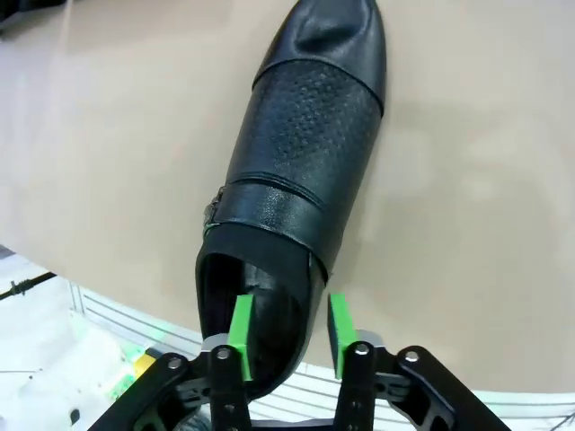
The image puts the spot at (x=518, y=212) at a depth of 185 mm.
Comparing the spot at (x=92, y=57) and the spot at (x=338, y=37), the smaller distance from the camera belongs to the spot at (x=338, y=37).
The depth of the spot at (x=354, y=374) is 92 mm.
The spot at (x=420, y=95) and the spot at (x=278, y=132) differ in depth, and the closer of them is the spot at (x=278, y=132).
The spot at (x=64, y=167) has a depth from the camera of 307 mm.
The distance separating the spot at (x=64, y=167) and the spot at (x=92, y=57) is roughly 128 mm.
